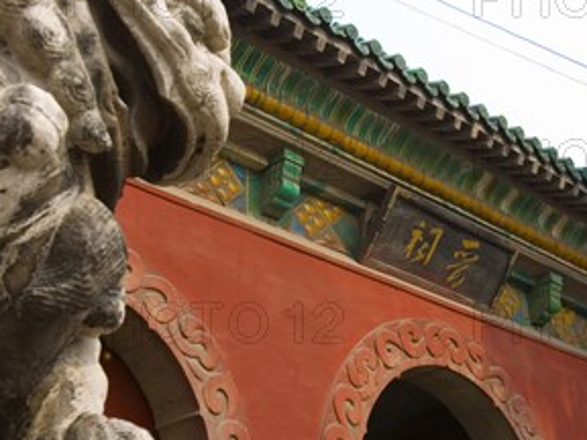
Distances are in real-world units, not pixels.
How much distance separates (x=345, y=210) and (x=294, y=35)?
1.34 meters

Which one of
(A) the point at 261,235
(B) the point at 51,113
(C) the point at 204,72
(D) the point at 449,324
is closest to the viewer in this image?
(B) the point at 51,113

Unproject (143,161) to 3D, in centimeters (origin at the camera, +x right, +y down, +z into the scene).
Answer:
(-26, -10, 173)

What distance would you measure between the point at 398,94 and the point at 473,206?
1.21m

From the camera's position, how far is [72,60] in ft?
4.91

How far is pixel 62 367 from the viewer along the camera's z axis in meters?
1.53

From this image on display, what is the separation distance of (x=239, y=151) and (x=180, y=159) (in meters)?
3.48

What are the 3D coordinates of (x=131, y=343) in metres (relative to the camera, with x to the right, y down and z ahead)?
(-0.72, 0.55, 4.43)

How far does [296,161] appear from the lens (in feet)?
17.4

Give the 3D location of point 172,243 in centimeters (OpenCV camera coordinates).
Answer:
(-57, 11, 466)

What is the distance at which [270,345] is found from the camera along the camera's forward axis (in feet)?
16.2

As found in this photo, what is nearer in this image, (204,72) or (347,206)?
(204,72)

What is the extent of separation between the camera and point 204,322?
4.64m

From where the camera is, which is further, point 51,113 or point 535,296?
point 535,296

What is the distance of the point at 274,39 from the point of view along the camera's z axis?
15.9 feet

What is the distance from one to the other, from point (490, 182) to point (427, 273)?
725 mm

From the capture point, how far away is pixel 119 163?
1.66 meters

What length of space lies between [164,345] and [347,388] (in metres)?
1.21

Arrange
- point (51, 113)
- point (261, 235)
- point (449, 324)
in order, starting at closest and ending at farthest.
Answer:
point (51, 113) → point (261, 235) → point (449, 324)

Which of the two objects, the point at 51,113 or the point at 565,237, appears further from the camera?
the point at 565,237

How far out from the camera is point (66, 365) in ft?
5.03

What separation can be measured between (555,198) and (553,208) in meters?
0.15

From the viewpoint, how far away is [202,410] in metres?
4.45
